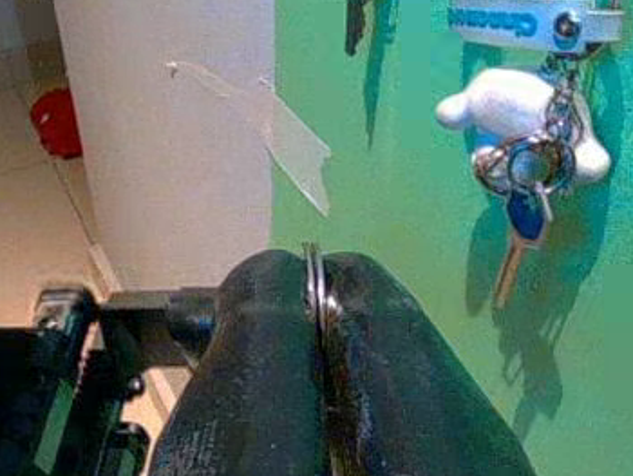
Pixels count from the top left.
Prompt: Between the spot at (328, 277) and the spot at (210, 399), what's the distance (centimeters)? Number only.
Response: 3

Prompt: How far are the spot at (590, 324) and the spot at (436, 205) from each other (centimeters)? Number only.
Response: 8

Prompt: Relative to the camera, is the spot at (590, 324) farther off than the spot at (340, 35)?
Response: No.

